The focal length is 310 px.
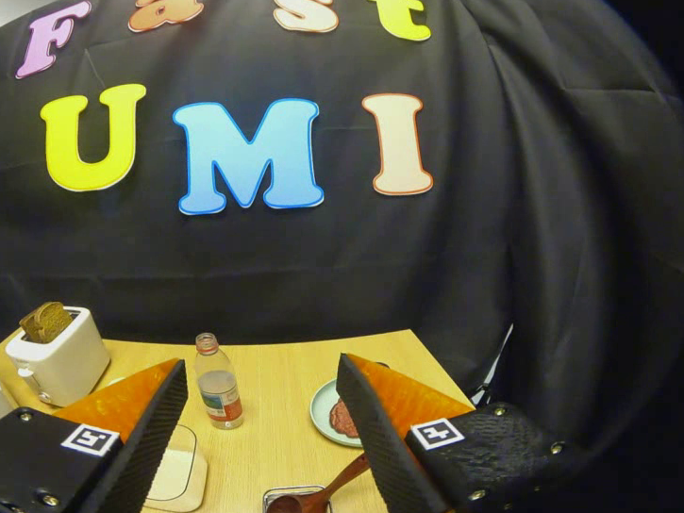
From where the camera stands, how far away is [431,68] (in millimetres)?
728

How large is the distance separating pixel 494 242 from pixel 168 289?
0.925 m

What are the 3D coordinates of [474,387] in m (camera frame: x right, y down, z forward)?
(0.509, 0.521, 0.920)

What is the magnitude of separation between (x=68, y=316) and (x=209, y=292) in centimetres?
36.2

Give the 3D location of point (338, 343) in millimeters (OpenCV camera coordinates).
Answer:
(0, 239, 713)

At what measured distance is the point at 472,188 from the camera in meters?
0.799

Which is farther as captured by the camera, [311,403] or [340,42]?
[340,42]

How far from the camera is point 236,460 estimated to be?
1.156 ft

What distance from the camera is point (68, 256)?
563 millimetres

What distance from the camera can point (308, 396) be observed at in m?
0.529

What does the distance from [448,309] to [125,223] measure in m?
0.924

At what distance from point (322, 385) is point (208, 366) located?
0.874 ft

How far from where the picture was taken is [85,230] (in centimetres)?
56.7

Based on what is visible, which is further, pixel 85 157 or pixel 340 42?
pixel 340 42

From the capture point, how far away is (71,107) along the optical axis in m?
0.454

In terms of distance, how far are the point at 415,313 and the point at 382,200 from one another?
0.385 m

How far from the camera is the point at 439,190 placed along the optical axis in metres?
0.801

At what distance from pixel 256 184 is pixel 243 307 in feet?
1.172

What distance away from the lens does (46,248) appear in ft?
1.744

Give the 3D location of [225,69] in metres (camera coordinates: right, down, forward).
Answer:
(-0.259, -0.535, 0.582)

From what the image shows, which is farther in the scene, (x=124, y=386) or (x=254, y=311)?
(x=254, y=311)
